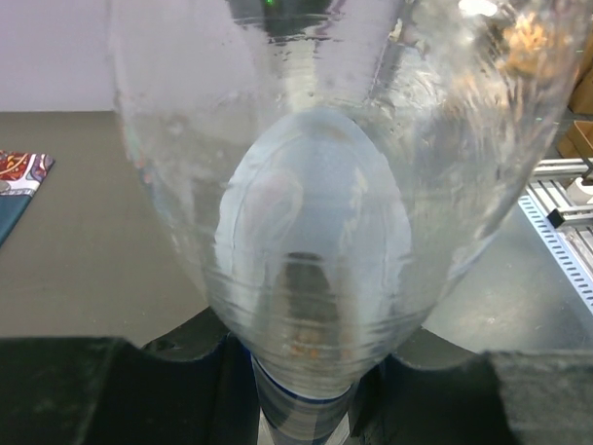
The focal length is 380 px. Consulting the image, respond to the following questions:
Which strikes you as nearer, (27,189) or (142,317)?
(142,317)

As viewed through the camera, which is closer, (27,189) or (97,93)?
(27,189)

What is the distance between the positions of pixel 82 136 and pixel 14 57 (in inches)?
6.79

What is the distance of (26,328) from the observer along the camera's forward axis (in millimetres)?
474

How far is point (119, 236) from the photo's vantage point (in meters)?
0.575

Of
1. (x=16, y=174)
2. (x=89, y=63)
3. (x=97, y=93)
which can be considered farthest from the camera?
(x=97, y=93)

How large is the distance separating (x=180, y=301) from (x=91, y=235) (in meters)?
0.180

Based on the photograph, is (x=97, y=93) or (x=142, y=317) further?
(x=97, y=93)

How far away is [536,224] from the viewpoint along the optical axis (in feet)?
2.253

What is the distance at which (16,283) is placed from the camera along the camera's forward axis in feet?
1.669

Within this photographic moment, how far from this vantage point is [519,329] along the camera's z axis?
0.550 m

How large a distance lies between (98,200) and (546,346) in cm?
71.6

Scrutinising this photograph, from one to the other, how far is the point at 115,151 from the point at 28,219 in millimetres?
184

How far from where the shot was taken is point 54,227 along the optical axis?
570 mm

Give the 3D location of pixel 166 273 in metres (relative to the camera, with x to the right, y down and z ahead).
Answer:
(-0.187, 0.073, 0.546)

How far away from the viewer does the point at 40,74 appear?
702 mm

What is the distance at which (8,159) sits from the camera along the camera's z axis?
0.635 metres

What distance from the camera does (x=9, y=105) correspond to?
0.733 meters

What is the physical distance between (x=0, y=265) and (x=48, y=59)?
39.0cm

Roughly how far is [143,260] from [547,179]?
2.525 ft

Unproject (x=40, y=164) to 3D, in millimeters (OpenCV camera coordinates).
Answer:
(-429, -98, 637)

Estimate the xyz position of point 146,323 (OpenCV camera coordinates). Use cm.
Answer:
(-19.6, 13.3, 49.7)

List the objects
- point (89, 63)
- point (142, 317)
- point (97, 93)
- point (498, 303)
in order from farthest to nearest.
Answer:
point (97, 93), point (89, 63), point (498, 303), point (142, 317)
